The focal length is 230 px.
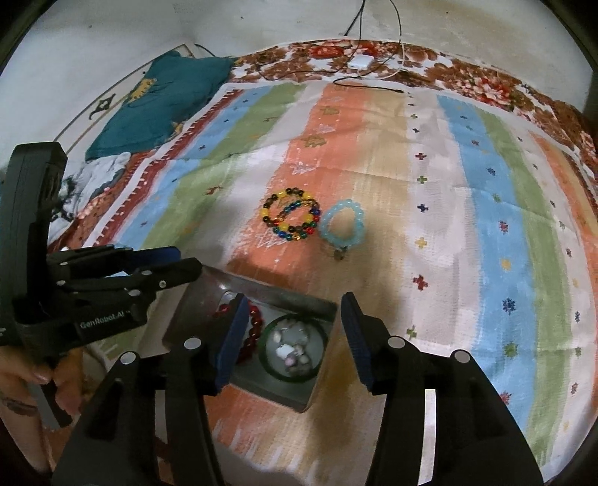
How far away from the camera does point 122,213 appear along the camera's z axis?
392 millimetres

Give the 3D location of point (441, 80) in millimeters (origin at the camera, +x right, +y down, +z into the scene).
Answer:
(461, -527, 486)

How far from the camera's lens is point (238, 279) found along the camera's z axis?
20.5 centimetres

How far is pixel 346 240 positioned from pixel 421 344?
5.85 inches

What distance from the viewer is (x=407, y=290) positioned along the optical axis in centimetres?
22.4

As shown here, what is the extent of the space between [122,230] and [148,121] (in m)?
0.388

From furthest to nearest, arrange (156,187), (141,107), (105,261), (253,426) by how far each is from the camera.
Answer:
(141,107) → (156,187) → (253,426) → (105,261)

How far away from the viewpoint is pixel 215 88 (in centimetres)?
64.8

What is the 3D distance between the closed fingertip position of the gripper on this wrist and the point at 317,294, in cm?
11.9

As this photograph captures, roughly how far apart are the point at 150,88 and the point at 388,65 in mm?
872

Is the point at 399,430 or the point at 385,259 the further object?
the point at 385,259

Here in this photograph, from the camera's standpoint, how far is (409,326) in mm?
201

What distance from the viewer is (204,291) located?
22.1 centimetres

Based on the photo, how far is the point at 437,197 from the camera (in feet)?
0.919

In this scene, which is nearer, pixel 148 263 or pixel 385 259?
pixel 148 263

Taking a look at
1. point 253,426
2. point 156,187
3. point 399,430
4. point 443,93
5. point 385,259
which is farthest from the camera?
point 443,93

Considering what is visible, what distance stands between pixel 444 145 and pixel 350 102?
0.795ft

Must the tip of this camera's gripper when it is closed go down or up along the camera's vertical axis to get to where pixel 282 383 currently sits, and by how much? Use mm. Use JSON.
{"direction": "down", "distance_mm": 101}

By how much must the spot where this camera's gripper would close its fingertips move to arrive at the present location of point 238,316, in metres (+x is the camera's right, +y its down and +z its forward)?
(-0.029, -0.003, -0.029)

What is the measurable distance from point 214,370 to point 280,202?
0.281m

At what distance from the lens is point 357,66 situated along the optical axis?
1.914 feet

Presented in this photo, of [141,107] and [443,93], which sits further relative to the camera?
[141,107]

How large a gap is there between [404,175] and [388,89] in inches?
14.47

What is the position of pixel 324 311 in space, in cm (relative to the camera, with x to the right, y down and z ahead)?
(2.4, 5.9, 19.8)

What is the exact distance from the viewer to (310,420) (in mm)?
167

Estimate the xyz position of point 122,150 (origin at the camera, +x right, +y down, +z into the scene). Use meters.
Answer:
(-0.560, -0.300, 0.527)

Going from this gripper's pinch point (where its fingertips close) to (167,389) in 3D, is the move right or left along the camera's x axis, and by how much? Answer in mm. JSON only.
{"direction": "left", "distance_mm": 41}
